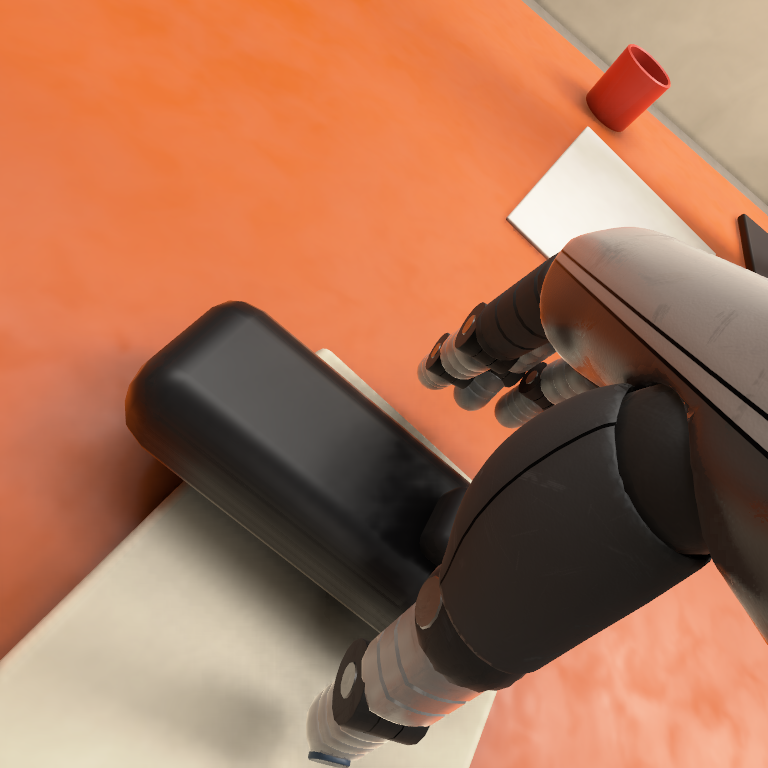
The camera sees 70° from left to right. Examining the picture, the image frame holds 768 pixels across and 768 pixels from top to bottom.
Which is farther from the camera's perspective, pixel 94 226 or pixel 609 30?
pixel 609 30

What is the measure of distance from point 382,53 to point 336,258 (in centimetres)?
26.5

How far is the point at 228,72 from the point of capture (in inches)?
14.87

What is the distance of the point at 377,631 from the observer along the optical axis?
0.232 meters

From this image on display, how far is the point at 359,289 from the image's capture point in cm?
34.4

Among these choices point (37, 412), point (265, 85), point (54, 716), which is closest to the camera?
point (54, 716)

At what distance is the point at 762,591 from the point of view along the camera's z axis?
7.6 cm

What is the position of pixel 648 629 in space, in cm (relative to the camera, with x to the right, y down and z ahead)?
(16.2, 15.0, 33.3)

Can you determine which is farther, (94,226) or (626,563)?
(94,226)

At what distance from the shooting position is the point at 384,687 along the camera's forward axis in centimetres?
14.6

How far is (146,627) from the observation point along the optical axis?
193mm

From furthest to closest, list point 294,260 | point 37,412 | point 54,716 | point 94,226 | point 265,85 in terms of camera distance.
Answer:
point 265,85
point 294,260
point 94,226
point 37,412
point 54,716

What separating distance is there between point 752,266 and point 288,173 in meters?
0.615

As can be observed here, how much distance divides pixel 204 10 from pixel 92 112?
0.153 metres

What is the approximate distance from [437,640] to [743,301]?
0.315ft

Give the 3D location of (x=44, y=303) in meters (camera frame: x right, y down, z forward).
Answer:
(-0.153, -0.036, 0.245)

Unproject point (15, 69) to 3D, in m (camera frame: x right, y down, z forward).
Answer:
(-0.199, -0.170, 0.294)

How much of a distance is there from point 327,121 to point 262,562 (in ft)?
1.074

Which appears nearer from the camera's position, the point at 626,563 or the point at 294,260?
the point at 626,563

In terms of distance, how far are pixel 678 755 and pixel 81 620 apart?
1.039 feet

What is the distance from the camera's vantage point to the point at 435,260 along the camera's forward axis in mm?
395

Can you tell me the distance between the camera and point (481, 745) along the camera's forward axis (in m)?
0.250

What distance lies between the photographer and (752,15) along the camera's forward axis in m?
3.209
